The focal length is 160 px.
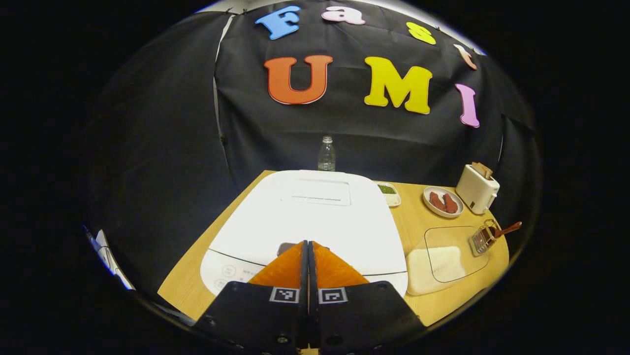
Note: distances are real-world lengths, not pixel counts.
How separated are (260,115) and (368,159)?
1.789ft

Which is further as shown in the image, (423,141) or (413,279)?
(423,141)

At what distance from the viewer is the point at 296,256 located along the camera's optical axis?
12.0cm

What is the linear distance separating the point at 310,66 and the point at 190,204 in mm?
901

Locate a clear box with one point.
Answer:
(450, 256)

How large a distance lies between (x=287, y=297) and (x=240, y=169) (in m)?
0.824

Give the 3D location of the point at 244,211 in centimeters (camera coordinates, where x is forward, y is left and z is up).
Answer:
(20.7, 10.0, -5.2)

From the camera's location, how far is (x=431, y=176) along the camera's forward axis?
67.9 centimetres

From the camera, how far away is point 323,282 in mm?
82

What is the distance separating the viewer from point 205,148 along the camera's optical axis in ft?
1.998

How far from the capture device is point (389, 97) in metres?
0.538

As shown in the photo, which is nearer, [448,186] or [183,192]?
[183,192]

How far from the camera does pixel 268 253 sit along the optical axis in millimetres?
150

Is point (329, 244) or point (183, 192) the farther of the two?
point (183, 192)

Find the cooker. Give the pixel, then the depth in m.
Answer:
[307,222], 0.197 m

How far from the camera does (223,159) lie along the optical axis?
2.380ft

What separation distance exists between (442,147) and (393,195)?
1.489 feet

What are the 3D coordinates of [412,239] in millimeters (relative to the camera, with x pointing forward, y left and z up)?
(337, -265, -182)

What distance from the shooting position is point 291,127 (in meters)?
0.645
